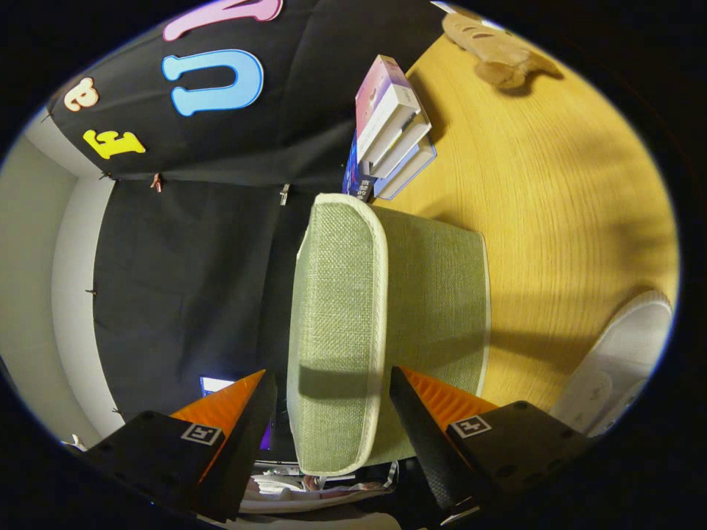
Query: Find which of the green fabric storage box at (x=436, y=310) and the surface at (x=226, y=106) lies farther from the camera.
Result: The surface at (x=226, y=106)
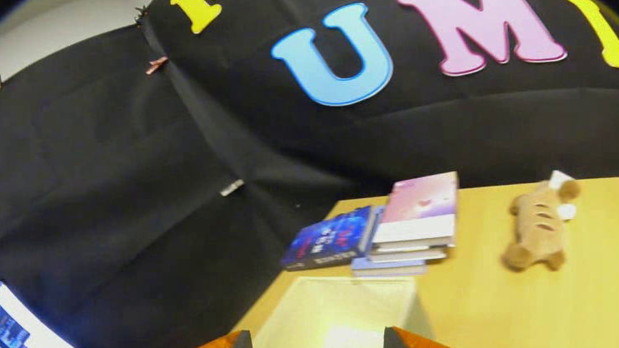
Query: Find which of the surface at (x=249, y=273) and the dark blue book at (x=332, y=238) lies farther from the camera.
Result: The surface at (x=249, y=273)
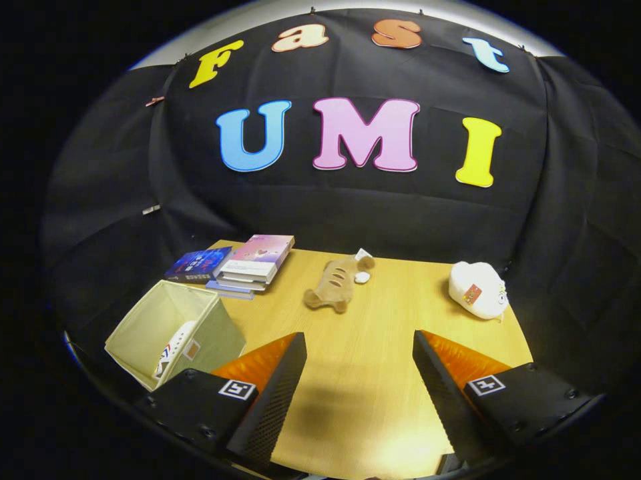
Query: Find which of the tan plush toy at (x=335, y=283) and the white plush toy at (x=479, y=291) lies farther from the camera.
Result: The tan plush toy
